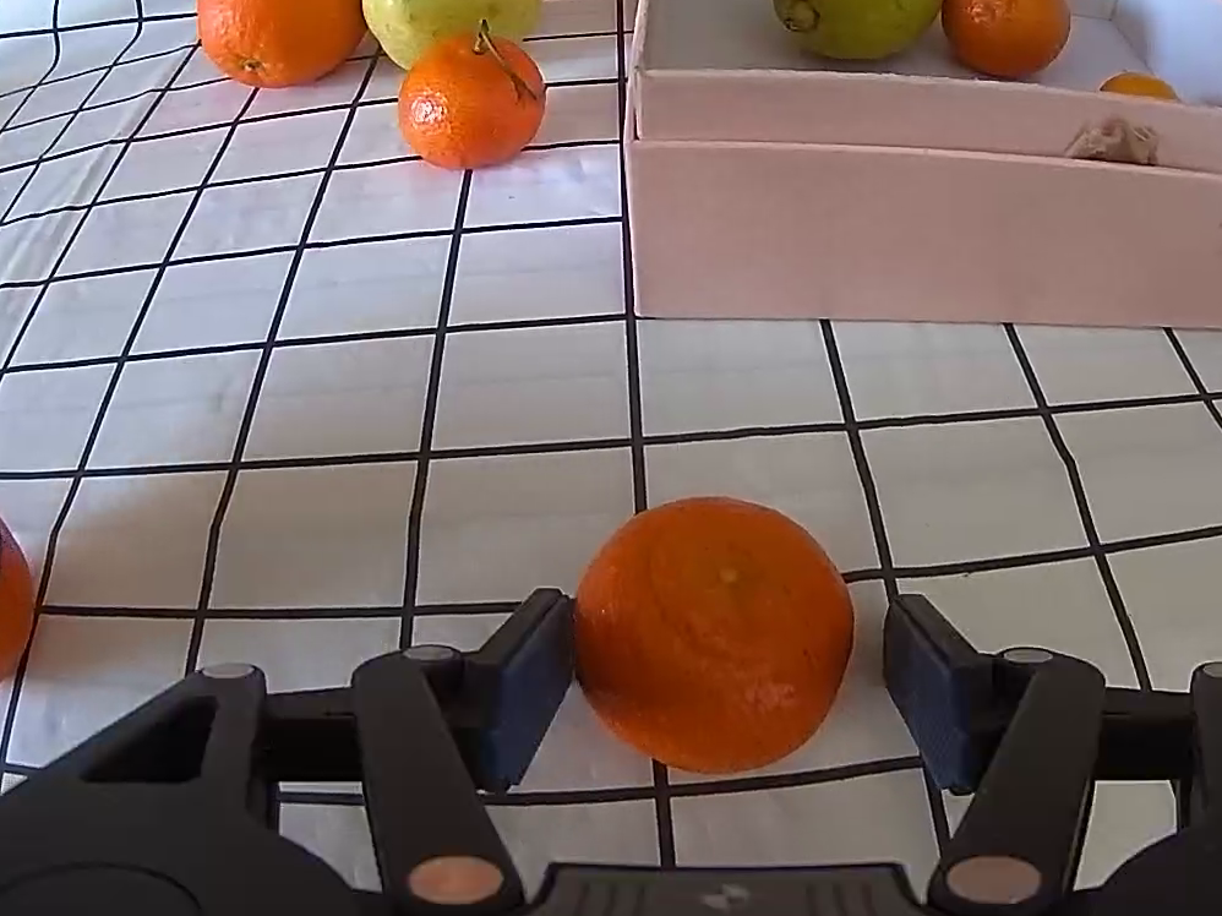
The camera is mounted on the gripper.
By my estimate, the large orange at (712, 608) is 11.7 centimeters from the camera.
Width-wise, the large orange at (712, 608) comes in at 3.8 centimeters.
The large orange at (712, 608) lies at a distance from the small orange fruit at (1004, 16) of about 25.0 centimeters.
The pink box is at a depth of 19.3 centimeters.
